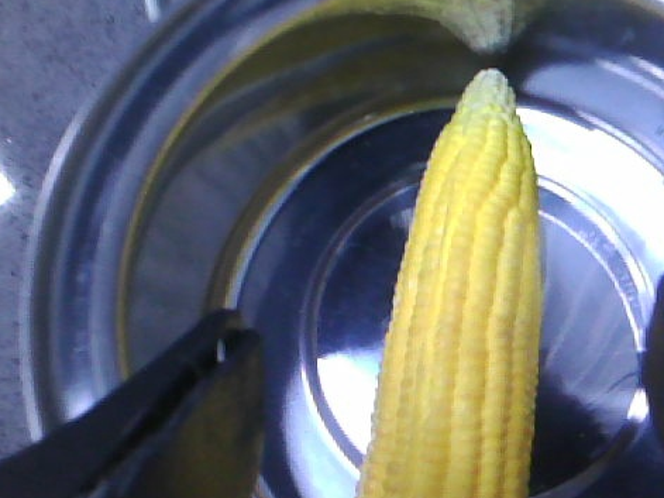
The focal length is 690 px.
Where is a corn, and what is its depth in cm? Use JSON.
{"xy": [457, 381], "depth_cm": 20.1}
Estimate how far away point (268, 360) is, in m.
0.246
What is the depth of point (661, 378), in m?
0.108
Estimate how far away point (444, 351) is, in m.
0.205
